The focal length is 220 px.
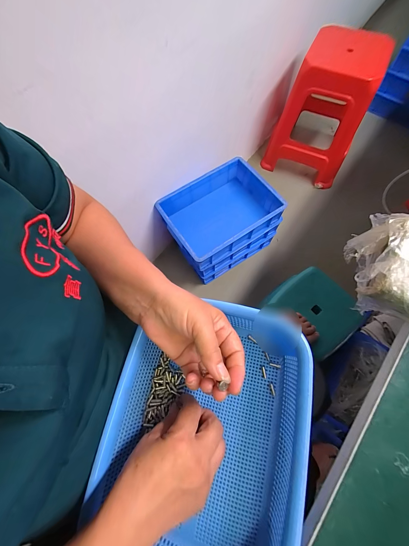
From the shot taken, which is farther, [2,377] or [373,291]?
[373,291]

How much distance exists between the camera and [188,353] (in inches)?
10.11

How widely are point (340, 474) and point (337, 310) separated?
0.531 m

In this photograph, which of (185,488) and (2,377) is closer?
(2,377)

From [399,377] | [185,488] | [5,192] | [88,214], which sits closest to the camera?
[5,192]

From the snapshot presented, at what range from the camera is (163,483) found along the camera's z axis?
20.6cm

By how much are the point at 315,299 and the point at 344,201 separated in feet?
2.570

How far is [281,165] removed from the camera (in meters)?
1.237

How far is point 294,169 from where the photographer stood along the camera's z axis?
1.234 metres

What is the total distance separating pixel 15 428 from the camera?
137 millimetres

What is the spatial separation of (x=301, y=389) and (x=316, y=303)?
540mm

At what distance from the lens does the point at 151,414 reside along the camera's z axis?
11.98 inches

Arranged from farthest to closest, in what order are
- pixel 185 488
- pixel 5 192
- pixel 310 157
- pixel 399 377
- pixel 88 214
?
pixel 310 157, pixel 88 214, pixel 399 377, pixel 185 488, pixel 5 192

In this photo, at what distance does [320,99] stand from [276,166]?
1.343 ft

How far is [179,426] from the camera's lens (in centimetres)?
23.6

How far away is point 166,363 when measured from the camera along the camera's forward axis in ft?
1.070

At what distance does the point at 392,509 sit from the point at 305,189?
1.318 meters

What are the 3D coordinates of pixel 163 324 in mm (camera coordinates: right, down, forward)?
(-44, 55, 240)

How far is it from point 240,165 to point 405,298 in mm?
826

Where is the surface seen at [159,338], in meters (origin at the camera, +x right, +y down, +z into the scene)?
(-0.050, 0.071, 0.245)

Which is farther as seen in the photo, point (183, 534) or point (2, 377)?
point (183, 534)

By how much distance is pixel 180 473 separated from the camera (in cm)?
21.2

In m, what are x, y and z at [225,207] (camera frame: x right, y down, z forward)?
(0.093, -0.282, 0.969)
